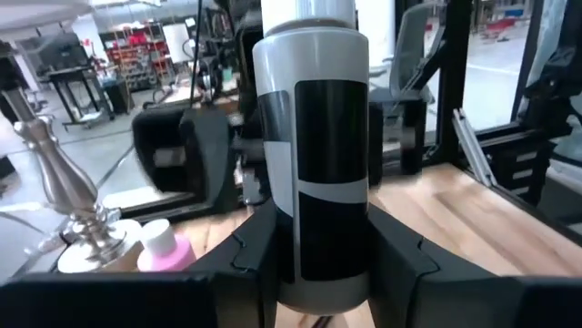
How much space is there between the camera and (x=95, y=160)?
3397 millimetres

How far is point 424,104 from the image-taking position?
18.9 centimetres

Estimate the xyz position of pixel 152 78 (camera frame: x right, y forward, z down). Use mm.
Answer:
(-2296, 4783, -1435)

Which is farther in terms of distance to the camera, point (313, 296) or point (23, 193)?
point (23, 193)

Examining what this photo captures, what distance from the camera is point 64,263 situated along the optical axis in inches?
17.67

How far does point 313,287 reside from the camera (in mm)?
84

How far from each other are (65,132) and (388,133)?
6075 mm

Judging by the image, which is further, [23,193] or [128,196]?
[23,193]

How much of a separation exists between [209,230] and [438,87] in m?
0.505

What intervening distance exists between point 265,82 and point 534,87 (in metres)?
0.775

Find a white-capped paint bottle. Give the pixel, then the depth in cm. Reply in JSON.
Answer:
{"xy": [314, 155], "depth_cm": 7.9}

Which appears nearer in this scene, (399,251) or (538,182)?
(399,251)

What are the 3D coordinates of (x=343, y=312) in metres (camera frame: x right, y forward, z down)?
(0.015, 0.085, 0.042)

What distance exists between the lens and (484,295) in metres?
0.042

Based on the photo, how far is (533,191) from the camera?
65.9 centimetres

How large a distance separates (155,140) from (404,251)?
0.170m

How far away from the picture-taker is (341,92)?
77mm

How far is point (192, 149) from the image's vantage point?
179 millimetres
